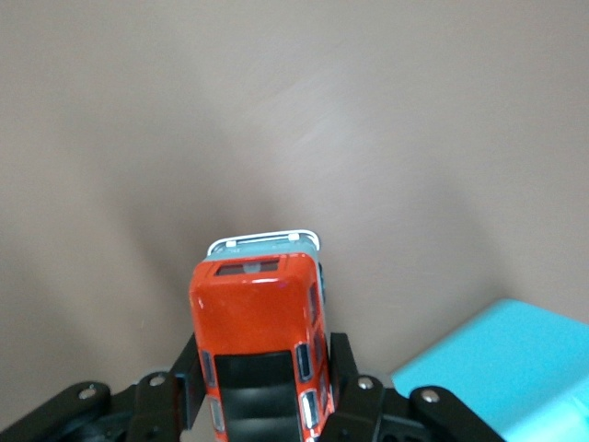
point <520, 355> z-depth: 20.0 cm
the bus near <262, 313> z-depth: 12.1 cm
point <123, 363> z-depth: 25.4 cm
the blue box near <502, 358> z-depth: 20.7 cm
